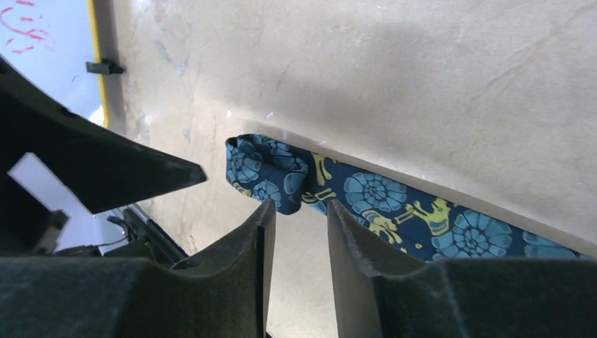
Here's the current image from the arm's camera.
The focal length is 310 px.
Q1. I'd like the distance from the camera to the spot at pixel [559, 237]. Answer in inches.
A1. That's 5.7in.

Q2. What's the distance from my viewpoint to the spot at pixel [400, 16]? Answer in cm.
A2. Close to 16.7cm.

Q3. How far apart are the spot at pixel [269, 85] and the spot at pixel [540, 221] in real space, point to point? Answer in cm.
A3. They're about 19.5cm apart.

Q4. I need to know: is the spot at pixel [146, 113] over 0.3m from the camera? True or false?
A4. true

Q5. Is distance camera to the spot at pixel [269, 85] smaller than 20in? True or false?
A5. true

